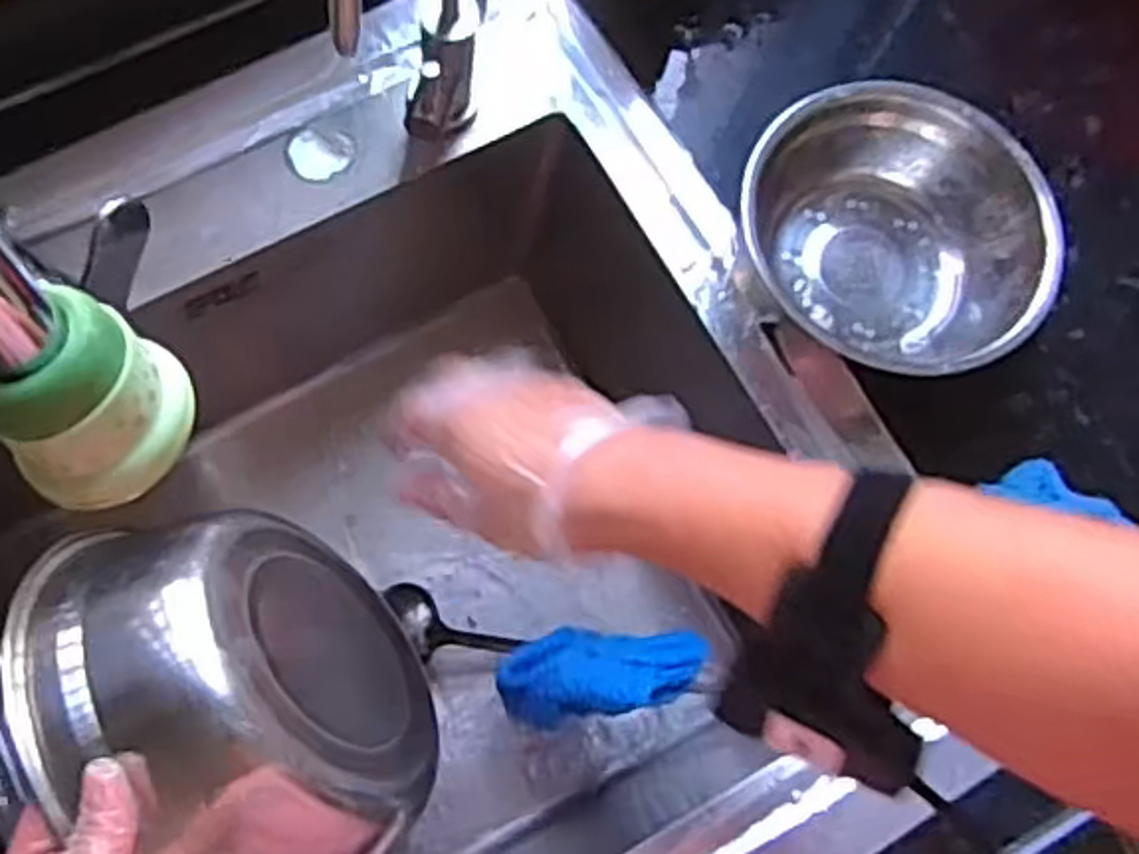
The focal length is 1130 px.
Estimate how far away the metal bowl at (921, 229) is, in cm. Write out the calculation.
Edge pixels: (738, 229), (1063, 229)
Real size ≈ 17.0 cm
Apparent size = 1063 − 738 = 325 px
Depth = focal length × real size / apparent size = 1130 × 17.0 / 325 = 59.1 cm
